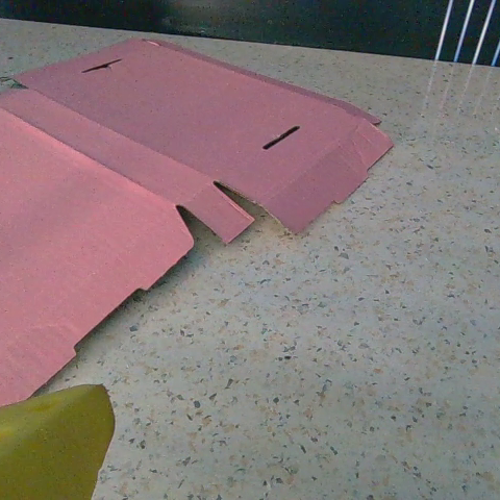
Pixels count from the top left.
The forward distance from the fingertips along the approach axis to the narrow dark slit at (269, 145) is 21 centimetres.
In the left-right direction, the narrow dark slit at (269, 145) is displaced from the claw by 3 centimetres left.
